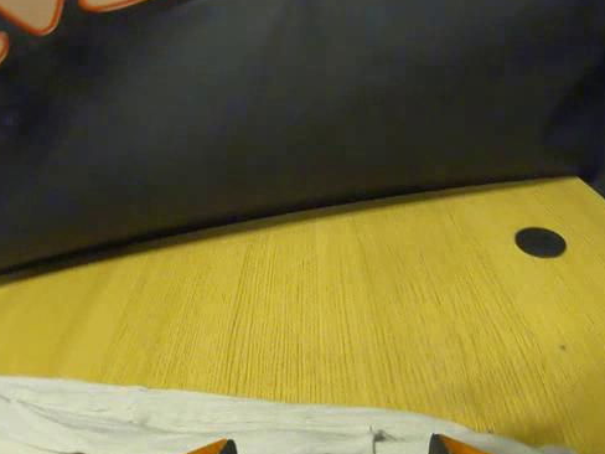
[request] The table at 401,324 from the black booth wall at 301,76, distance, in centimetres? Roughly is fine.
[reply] 30
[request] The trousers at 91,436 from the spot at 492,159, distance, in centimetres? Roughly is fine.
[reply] 57
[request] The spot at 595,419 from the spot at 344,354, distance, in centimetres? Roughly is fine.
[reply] 20
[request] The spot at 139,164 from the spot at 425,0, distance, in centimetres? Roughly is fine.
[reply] 39
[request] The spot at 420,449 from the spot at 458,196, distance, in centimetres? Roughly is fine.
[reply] 38
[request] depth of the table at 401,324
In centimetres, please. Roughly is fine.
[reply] 32
